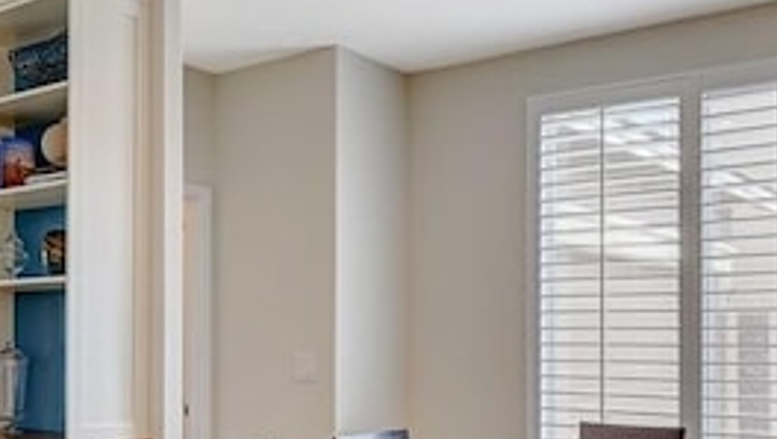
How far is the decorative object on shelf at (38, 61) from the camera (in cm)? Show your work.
Edges: (10, 68), (68, 53)
True size ≈ 24.1 cm
Size in the image = sqrt((68 - 10)^2 + (68 - 53)^2) = 60 px
Focal length ≈ 1000 px
Depth = focal length * true size / size in the image = 1000 * 24.1 / 60 = 401.7 cm
